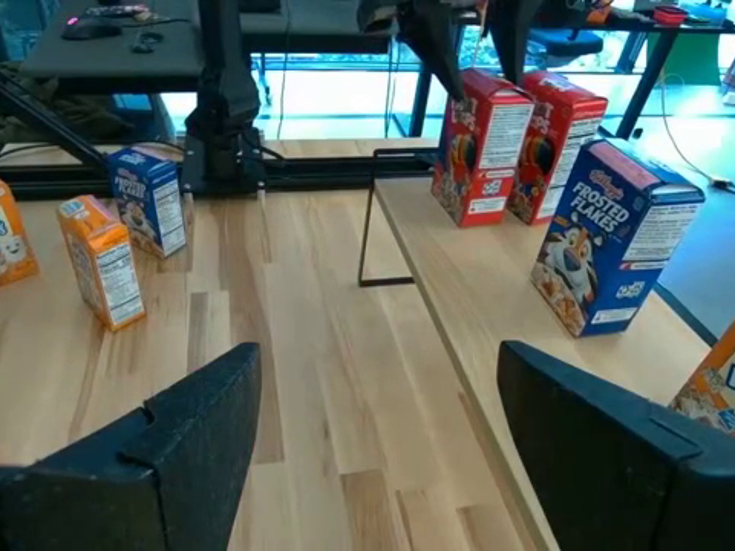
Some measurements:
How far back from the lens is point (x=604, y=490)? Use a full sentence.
From where the picture was taken, point (x=604, y=490) is about 7 centimetres away.
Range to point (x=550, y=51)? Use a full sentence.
Along the camera's viewing axis, point (x=550, y=51) is 321 centimetres out.
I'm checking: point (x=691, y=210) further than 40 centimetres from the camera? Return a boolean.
False
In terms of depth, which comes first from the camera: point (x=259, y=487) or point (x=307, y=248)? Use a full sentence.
The nearer to the camera, of point (x=259, y=487) and point (x=307, y=248), is point (x=259, y=487).
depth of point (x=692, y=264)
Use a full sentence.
The estimated depth of point (x=692, y=264) from the camera is 232 centimetres.
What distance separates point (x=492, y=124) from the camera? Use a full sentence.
The depth of point (x=492, y=124) is 41 centimetres.
